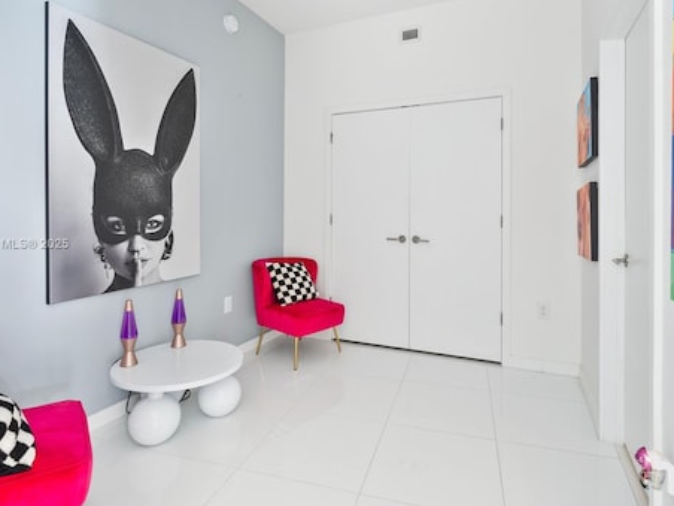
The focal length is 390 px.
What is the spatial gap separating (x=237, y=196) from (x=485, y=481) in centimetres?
252

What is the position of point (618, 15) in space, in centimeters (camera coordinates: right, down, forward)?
(126, -107, 167)

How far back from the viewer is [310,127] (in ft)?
11.9

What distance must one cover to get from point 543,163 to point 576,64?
71 centimetres

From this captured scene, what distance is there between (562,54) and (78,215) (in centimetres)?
325

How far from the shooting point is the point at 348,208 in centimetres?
352

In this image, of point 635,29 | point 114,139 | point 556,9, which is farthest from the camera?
point 556,9

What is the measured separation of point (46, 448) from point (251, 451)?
0.88 meters

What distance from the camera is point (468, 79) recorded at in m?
3.01

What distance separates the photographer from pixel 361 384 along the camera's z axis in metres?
2.72

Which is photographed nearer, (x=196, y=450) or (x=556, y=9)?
(x=196, y=450)

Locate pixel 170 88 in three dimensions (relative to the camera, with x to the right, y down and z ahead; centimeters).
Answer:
(-105, -105, 252)

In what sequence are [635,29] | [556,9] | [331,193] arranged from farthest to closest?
[331,193] > [556,9] > [635,29]

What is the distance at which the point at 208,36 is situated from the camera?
2828mm

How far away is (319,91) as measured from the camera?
11.7 feet

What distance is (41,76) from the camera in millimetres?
1870

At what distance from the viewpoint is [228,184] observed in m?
3.07

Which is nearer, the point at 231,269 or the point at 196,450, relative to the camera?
the point at 196,450

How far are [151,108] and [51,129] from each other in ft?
2.04

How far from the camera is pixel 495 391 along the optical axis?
2.56 metres

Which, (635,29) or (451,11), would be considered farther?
(451,11)

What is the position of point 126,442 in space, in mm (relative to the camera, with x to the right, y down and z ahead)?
(-1067, 960, 2065)

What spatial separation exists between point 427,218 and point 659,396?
7.31ft
